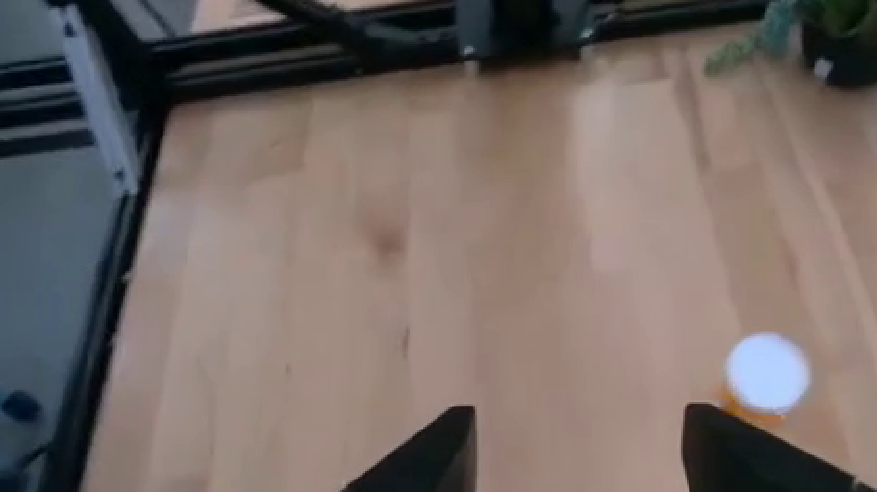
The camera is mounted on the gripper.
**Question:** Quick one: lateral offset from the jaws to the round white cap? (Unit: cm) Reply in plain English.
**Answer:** Lining my fingers up with the round white cap takes a sideways move of 12 centimetres to the right.

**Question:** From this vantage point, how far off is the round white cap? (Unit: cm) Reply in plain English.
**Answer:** In this image, the depth of the round white cap is roughly 36 centimetres.

